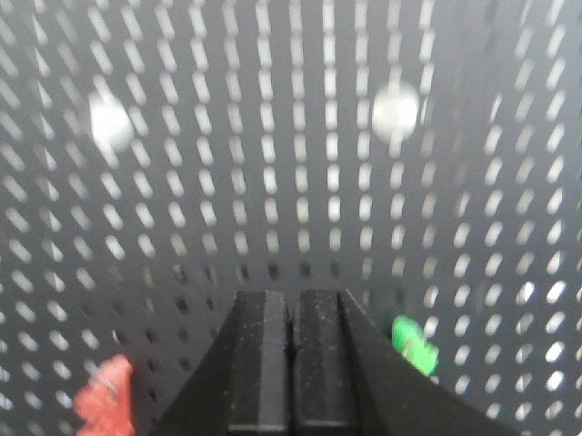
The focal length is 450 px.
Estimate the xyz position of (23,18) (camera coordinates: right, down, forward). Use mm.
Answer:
(-130, -91, 222)

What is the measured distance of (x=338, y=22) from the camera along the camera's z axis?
221 millimetres

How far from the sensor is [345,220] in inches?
8.95

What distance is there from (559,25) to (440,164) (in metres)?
0.085

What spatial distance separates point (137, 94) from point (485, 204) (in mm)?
182

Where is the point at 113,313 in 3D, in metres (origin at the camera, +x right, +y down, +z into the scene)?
(-0.092, 0.057, 0.237)

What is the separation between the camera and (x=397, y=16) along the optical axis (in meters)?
0.220

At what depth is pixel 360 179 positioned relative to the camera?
0.227 metres

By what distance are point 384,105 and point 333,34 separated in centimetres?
4.3

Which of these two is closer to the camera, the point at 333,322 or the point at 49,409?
the point at 333,322

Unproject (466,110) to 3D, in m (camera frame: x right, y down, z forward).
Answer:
(0.088, -0.046, 0.224)

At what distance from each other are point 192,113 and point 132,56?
1.58 inches

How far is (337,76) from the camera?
223 millimetres

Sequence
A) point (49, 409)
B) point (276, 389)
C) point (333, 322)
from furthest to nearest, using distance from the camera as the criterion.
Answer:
point (49, 409) > point (333, 322) > point (276, 389)

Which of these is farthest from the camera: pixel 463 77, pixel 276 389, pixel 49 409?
pixel 49 409

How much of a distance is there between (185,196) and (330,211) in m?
0.073

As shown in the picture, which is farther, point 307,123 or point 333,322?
point 307,123

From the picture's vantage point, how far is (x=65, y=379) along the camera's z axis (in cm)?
24.1

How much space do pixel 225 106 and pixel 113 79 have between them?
5.7cm

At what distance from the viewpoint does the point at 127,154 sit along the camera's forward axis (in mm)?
228

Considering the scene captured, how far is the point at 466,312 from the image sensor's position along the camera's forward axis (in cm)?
23.0

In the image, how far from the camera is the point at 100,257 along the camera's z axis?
0.233 meters
